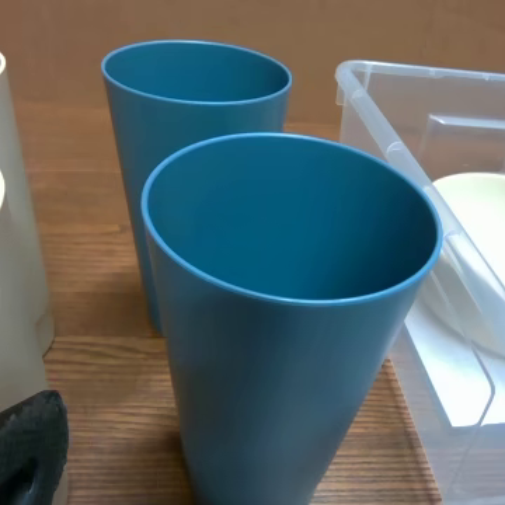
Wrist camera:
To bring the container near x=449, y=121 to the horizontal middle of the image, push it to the left.
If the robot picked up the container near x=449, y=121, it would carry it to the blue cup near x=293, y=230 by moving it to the left in the frame.
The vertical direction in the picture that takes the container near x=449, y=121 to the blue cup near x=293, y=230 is down.
